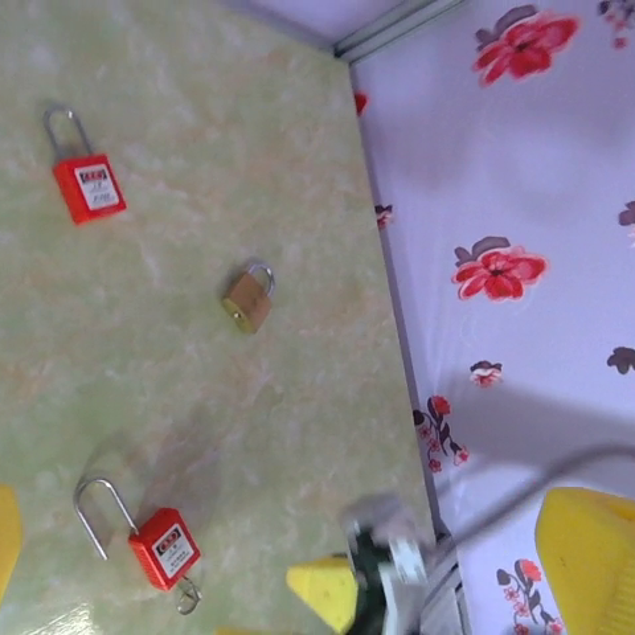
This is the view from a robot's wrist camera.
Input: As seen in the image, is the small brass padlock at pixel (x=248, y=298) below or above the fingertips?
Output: Above.
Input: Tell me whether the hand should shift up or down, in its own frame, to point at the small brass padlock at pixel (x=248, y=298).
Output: Down.
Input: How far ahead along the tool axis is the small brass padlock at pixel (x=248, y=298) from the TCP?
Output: About 37.4 cm.
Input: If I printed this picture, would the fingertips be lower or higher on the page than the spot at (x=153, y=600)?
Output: Higher.
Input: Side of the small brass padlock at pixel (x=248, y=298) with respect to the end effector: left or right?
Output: Left.
